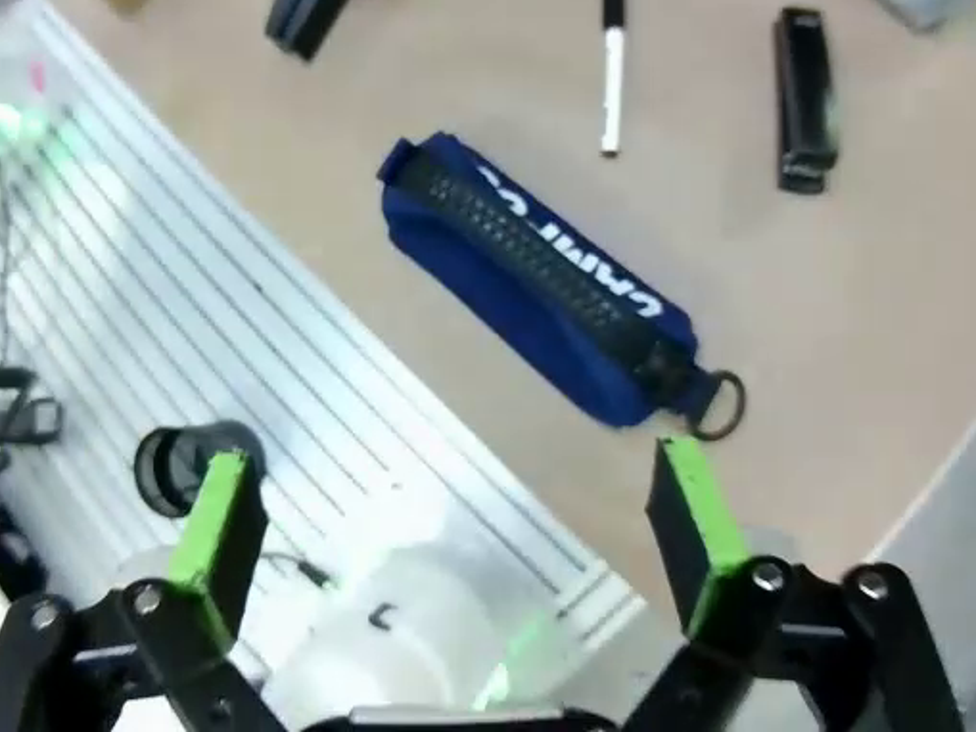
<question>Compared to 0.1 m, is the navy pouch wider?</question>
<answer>No.</answer>
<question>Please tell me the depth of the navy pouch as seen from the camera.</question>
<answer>0.36 m.</answer>
